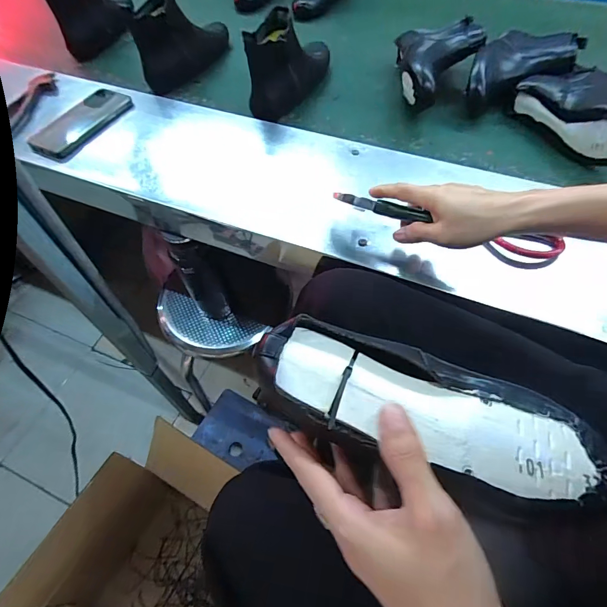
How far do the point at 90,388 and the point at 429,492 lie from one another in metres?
1.146

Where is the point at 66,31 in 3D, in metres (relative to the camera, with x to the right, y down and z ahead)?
(-0.489, -0.561, 0.773)

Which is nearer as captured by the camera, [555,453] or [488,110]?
[555,453]

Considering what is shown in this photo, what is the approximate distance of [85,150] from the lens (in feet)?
1.953

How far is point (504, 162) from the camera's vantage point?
590mm

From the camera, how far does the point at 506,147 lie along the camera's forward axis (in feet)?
1.985

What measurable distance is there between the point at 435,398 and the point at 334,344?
76 millimetres

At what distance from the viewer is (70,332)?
129.8 centimetres

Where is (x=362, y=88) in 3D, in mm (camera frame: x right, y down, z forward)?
(113, -413, 722)

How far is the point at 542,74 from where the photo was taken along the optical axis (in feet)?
2.058

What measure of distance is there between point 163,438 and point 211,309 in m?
0.289

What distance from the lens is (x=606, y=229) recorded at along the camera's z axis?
313mm

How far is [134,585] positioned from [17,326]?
37.05 inches

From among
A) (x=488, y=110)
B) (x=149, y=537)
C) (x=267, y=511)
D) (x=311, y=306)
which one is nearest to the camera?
(x=267, y=511)

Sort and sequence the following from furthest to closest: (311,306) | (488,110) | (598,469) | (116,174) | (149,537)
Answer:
(149,537) > (488,110) > (116,174) > (311,306) > (598,469)

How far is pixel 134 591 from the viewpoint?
0.883 m

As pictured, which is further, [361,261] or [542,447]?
[361,261]

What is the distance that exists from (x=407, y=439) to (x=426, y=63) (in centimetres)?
63.4

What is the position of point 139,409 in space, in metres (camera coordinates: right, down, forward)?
(-0.474, 0.306, 1.084)

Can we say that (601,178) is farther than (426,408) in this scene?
Yes

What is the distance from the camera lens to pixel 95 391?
1085mm

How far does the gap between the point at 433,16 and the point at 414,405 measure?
3.361ft

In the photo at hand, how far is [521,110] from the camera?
641 mm
